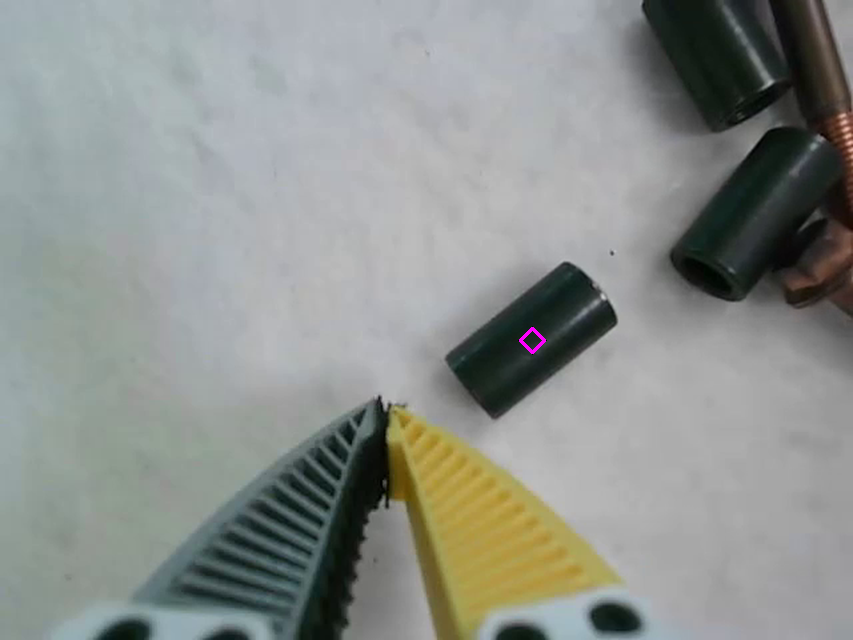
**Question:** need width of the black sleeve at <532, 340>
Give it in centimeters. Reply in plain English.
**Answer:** It measures about 1.9 cm.

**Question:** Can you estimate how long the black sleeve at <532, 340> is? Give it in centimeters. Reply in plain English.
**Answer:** It's 3.8 cm long.

